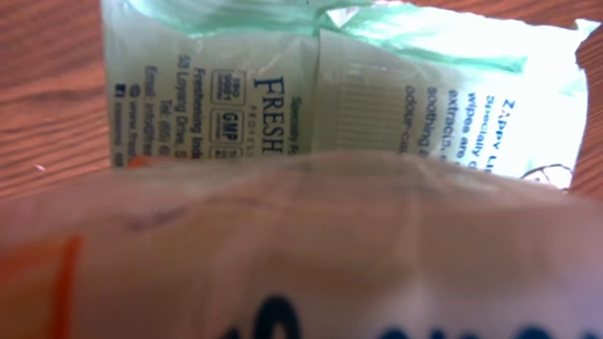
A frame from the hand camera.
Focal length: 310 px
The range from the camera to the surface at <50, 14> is 17 centimeters.
